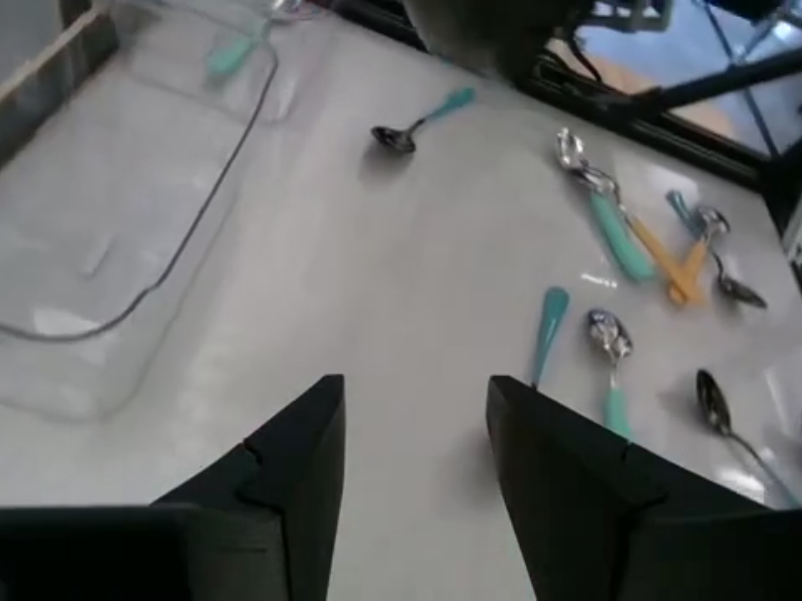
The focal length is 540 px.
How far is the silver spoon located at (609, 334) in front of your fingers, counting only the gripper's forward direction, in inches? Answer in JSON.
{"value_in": 12}
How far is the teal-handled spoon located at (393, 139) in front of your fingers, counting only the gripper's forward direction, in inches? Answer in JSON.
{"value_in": 17}
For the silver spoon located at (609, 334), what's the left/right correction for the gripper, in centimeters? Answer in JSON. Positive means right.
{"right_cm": 19}
